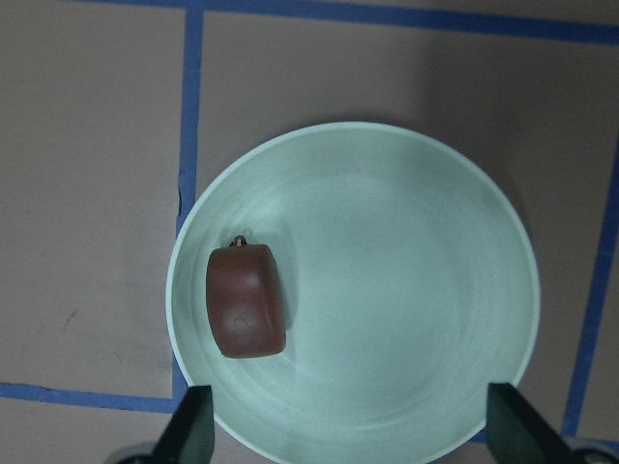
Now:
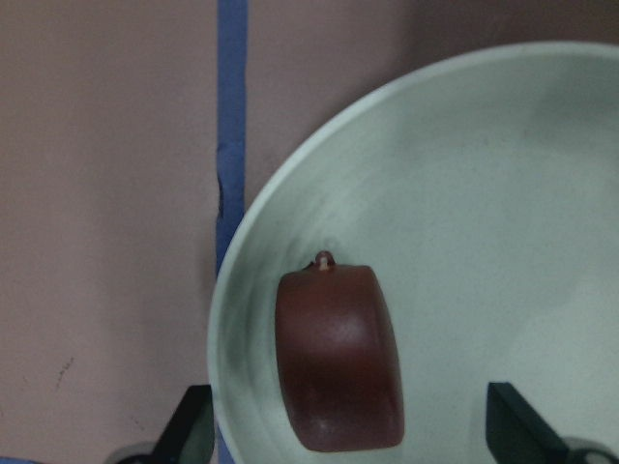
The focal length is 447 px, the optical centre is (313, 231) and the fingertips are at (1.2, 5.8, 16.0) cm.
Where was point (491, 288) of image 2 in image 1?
[345, 262]
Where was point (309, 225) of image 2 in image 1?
[232, 220]
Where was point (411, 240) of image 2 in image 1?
[296, 231]
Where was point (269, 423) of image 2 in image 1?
[205, 349]
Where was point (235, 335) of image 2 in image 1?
[183, 288]
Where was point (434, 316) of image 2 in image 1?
[311, 279]
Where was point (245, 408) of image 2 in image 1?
[188, 335]
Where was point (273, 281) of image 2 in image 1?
[209, 256]
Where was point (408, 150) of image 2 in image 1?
[291, 177]
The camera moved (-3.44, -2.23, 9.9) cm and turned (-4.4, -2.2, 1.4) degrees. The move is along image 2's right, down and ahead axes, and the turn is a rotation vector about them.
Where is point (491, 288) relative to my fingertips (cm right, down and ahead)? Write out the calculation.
Match in image 1: (345, 262)
Lens distortion: small
With the camera's turn undone = (345, 262) rotated by (4.4, 2.2, -1.4) degrees = (363, 227)
Shift in x = 363 − 491 = -128 px
Pixels from centre = 363 − 313 = 50 px
Depth = (focal length × move right − pixels from centre × move ahead) ÷ shift = (447 × (-3.44) − 50 × 9.9) ÷ (-128) = (-1537.68 − 495) ÷ (-128) = -2032.68 ÷ (-128) = 15.9 cm
Right of the camera = (x − centre x) × depth ÷ focal length = (491 − 313) × 15.9 ÷ 447 = 6.3 cm
Down from the camera = (y − centre y) × depth ÷ focal length = (288 − 231) × 15.9 ÷ 447 = 2.0 cm
Offset = (right, down, depth) − fingertips = (6.3, 2.0, 15.9) − (1.2, 5.8, 16.0) = (5.1, -3.8, -0.1) cm
Between the fingers? no
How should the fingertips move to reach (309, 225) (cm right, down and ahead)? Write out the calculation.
Match in image 1: (232, 220)
Lens distortion: small
With the camera's turn undone = (232, 220) rotated by (4.4, 2.2, -1.4) degrees = (249, 187)
Shift in x = 249 − 309 = -60 px
Pixels from centre = 249 − 313 = -64 px
Depth = (focal length × move right − pixels from centre × move ahead) ÷ shift = (447 × (-3.44) − (-64) × 9.9) ÷ (-60) = (-1537.68 − (-633.6)) ÷ (-60) = -904.08 ÷ (-60) = 15.1 cm
Right of the camera = (x − centre x) × depth ÷ focal length = (309 − 313) × 15.1 ÷ 447 = -0.1 cm
Down from the camera = (y − centre y) × depth ÷ focal length = (225 − 231) × 15.1 ÷ 447 = -0.2 cm
Offset = (right, down, depth) − fingertips = (-0.1, -0.2, 15.1) − (1.2, 5.8, 16.0) = (-1.3, -6.0, -0.9) cm
Between the fingers? no
